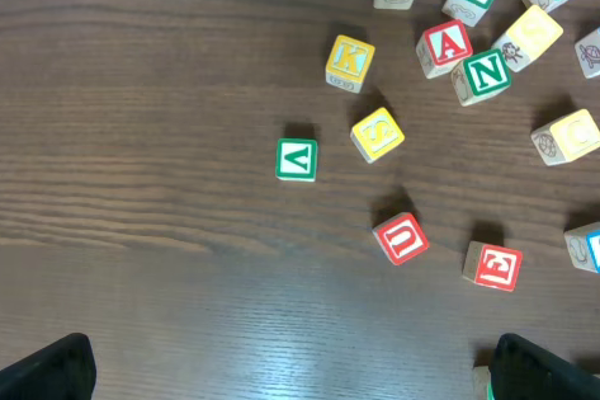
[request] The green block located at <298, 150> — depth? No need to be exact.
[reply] 12 inches
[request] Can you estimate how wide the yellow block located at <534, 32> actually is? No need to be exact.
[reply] 1 inch
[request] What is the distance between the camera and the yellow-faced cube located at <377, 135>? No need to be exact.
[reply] 12 inches
